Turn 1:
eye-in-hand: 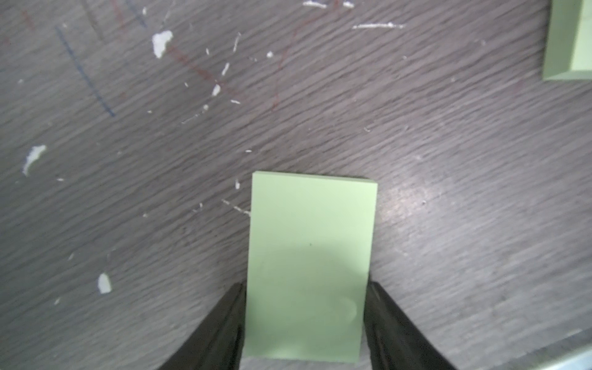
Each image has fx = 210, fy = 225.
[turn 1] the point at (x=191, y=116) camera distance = 0.09 meters.
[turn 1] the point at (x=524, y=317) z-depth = 0.10 meters.
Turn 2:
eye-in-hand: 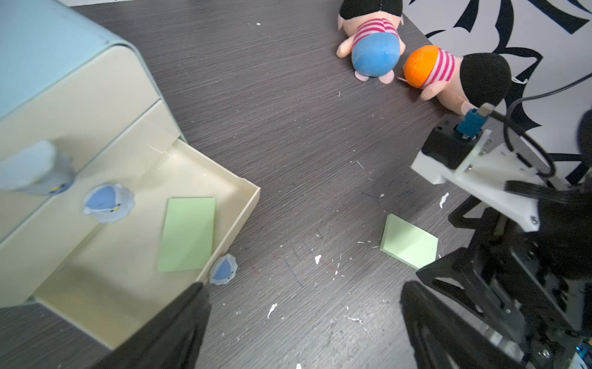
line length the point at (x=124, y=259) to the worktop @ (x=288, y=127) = 0.26 meters.
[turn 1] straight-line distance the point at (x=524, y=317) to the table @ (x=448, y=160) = 0.08 meters.
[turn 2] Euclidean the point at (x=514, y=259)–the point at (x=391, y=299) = 0.16 meters.
